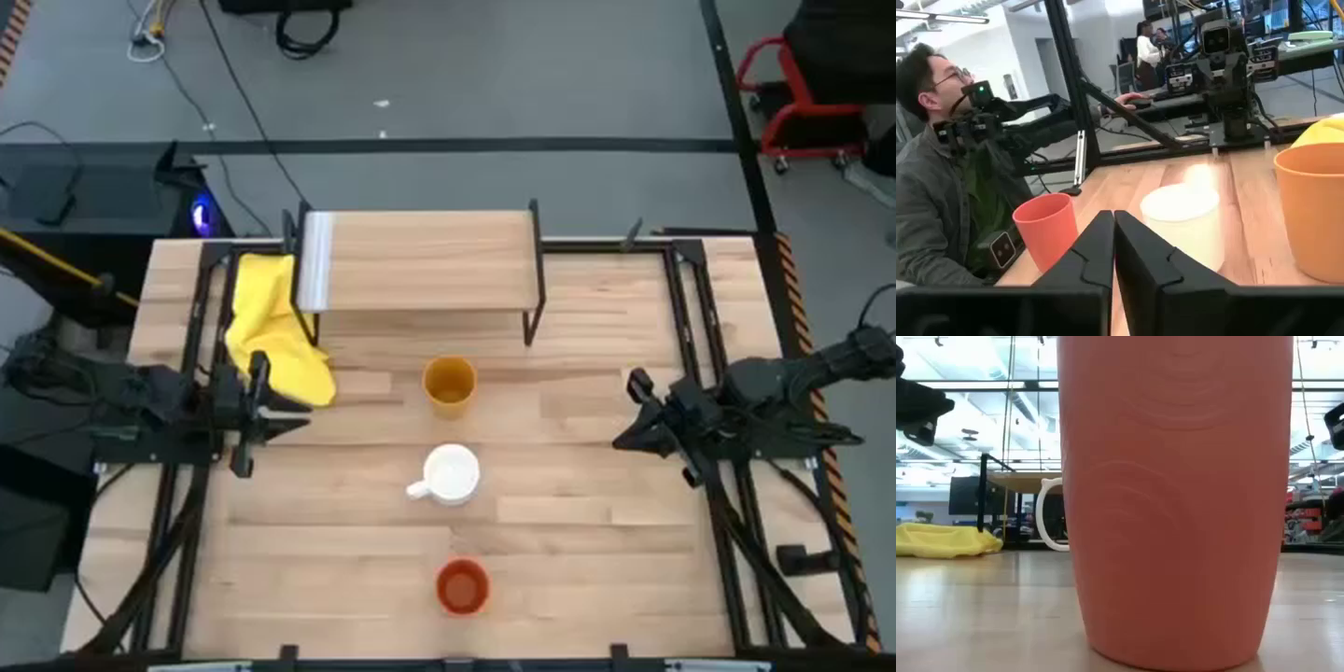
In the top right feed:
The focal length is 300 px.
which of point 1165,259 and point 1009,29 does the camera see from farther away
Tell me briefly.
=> Out of point 1165,259 and point 1009,29, the one further from the camera is point 1009,29.
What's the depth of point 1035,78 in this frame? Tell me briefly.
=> The camera is separated from point 1035,78 by 498.4 centimeters.
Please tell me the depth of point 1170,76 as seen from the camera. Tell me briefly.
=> From the lens, point 1170,76 is about 60.4 centimeters away.
